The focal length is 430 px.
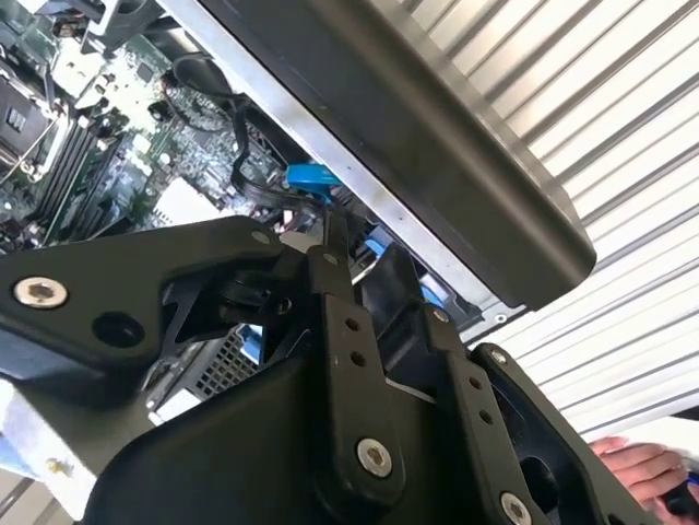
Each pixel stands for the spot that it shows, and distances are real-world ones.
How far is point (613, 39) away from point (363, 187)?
0.665 ft

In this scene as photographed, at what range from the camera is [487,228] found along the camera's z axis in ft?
0.54

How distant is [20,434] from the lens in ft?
0.21

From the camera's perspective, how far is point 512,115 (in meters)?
0.29

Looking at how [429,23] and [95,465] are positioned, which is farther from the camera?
[429,23]

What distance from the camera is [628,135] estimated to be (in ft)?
0.92

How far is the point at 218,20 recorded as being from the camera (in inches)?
5.82

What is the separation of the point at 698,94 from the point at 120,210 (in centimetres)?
44.3

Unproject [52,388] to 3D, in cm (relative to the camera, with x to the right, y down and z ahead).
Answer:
(-4.5, 2.0, 6.5)

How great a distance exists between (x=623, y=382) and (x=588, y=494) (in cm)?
36.4

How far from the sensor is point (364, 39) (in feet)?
0.47

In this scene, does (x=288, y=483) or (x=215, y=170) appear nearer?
(x=288, y=483)

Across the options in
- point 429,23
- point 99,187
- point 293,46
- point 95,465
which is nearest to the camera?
point 95,465

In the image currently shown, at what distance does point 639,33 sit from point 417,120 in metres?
0.20

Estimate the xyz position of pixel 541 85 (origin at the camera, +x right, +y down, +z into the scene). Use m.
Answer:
(0.125, -0.113, 0.277)

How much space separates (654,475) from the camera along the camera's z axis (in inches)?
20.72

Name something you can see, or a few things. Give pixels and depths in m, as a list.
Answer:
- ribbed table (623,132): 0.281 m

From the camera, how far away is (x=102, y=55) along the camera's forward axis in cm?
32.2
